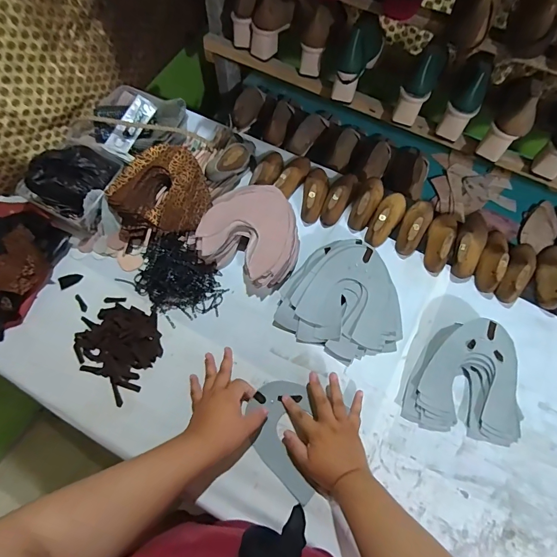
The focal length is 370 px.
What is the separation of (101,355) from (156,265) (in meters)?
0.19

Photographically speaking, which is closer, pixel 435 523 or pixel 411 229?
pixel 435 523

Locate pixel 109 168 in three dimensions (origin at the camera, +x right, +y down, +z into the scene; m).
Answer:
(-0.352, -0.228, 0.754)

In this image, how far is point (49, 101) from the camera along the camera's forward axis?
751mm

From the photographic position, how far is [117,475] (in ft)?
1.36

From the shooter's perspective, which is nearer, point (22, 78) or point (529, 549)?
point (529, 549)

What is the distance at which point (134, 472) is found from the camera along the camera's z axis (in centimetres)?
42.7

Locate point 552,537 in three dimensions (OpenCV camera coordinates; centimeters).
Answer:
(40.3, 38.2, 55.2)

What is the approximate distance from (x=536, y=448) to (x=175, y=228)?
72.0cm

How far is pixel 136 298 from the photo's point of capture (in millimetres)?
690

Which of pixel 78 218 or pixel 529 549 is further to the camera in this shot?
pixel 78 218

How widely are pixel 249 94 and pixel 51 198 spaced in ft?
1.92

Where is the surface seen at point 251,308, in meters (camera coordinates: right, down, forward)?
(-0.052, 0.056, 0.690)

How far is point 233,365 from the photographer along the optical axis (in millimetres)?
638

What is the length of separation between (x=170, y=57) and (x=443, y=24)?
31.07 inches

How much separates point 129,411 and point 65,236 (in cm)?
36.4

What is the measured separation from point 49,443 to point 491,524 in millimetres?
1451

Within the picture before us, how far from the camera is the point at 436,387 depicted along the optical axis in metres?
0.62

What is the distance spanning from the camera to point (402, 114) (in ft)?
2.38

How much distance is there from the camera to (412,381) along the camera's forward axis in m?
0.63

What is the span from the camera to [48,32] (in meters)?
0.70
